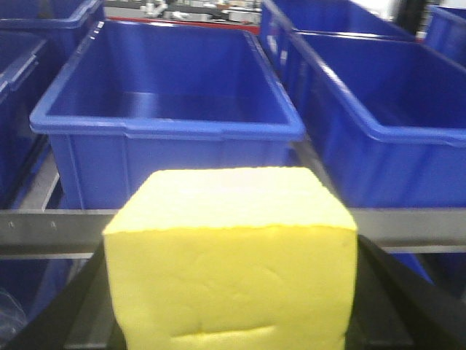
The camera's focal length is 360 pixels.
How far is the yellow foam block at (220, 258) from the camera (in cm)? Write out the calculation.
Real span ~ 5.6 cm
Endpoints: (105, 258), (356, 258)
Apparent span = 356 - 105 = 251 px
Distance = focal length * real span / apparent span = 360 * 5.6 / 251 = 8.0 cm
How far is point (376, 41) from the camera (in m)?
0.93
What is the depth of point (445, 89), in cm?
82.2
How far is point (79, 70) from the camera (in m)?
0.62
